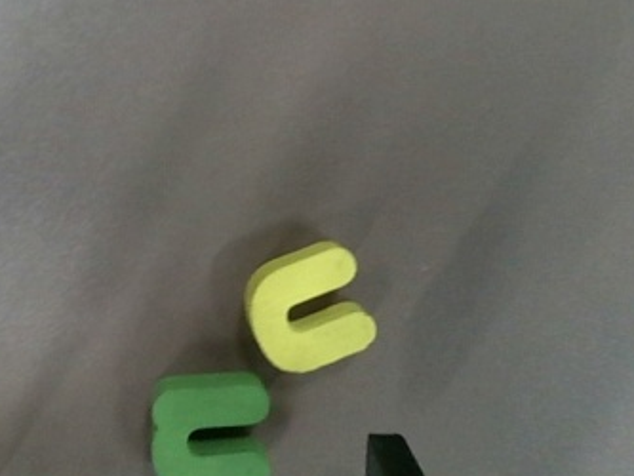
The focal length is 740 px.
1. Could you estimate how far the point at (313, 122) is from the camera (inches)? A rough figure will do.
6 inches
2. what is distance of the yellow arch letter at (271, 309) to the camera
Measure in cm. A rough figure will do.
15 centimetres
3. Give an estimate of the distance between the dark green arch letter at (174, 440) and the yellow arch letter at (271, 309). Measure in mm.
33 millimetres
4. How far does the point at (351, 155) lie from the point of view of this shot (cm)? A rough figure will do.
16 centimetres
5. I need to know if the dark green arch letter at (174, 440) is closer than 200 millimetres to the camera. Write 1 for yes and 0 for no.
1
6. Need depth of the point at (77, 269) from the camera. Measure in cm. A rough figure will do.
15 centimetres
